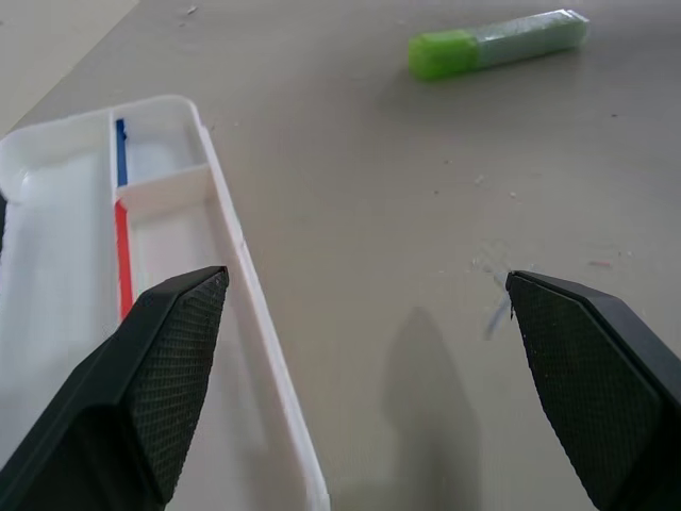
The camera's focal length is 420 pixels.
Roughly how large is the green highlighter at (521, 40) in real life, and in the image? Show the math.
True size ≈ 10.0 cm
Endpoints: (408, 60), (587, 29)
Size in the image = √((587 − 408)² + (60 − 29)²) = 182 px
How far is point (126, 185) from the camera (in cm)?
16.0
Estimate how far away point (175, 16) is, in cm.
29.9
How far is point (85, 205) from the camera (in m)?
0.172
